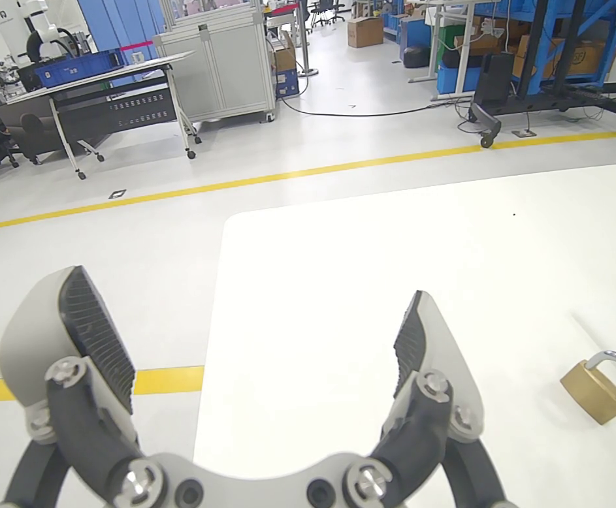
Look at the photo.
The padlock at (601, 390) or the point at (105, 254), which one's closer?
padlock at (601, 390)

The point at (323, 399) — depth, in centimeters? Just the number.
28.7

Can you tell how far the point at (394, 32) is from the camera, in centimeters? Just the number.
507.9

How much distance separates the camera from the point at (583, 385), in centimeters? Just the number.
26.5

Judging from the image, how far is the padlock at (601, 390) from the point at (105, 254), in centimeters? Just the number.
198.8

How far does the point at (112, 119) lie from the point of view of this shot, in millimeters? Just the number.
2561

